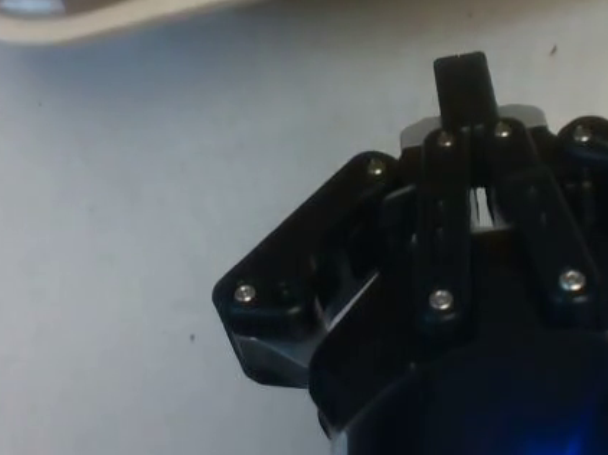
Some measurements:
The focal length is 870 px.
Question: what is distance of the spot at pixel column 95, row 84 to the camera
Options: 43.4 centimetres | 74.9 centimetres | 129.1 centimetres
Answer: 43.4 centimetres

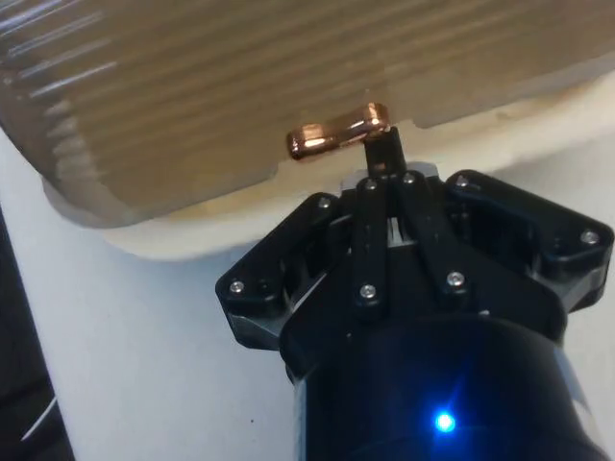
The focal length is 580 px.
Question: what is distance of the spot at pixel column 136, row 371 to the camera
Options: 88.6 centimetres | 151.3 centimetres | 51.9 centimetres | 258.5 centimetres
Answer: 51.9 centimetres

